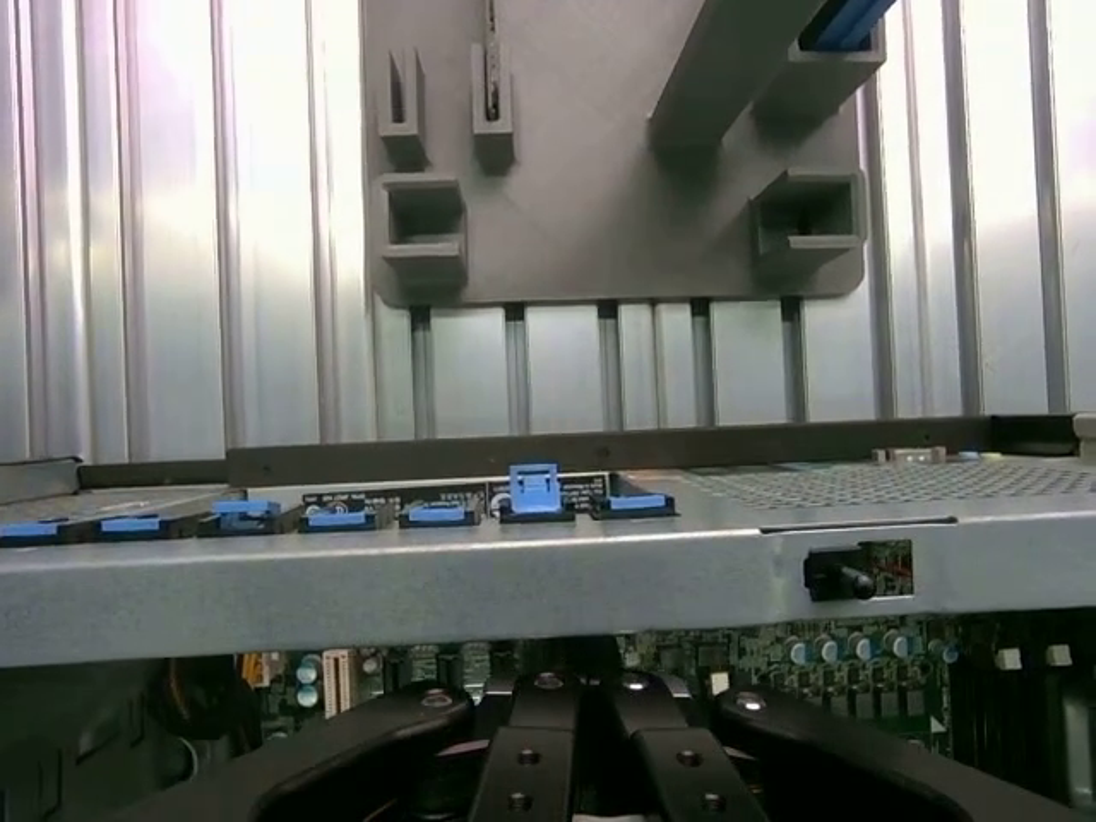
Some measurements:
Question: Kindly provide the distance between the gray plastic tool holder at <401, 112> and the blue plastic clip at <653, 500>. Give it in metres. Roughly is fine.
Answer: 0.20

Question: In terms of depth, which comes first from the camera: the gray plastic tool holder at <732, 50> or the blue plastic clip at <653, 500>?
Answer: blue plastic clip

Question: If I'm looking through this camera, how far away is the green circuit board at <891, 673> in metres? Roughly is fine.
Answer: 0.27

